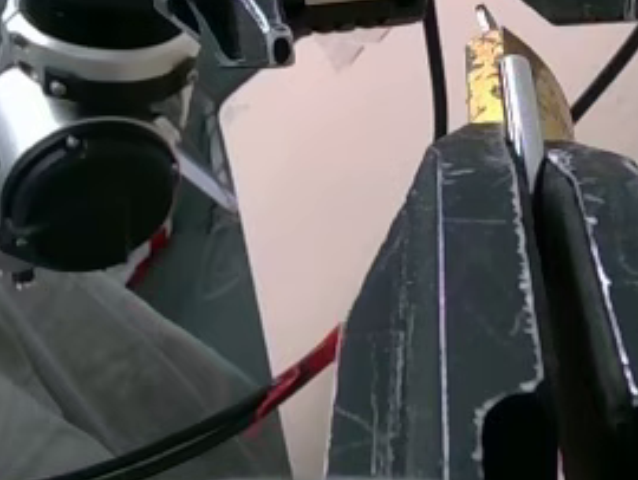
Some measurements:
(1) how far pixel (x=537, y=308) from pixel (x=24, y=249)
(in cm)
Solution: 30.2 cm.
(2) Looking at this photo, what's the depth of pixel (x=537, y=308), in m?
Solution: 0.064 m.
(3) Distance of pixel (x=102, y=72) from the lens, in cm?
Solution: 31.8 cm.
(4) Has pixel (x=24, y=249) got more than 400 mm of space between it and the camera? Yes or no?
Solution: No.
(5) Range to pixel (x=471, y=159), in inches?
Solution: 3.1 in.
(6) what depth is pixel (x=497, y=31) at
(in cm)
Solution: 11.7 cm.
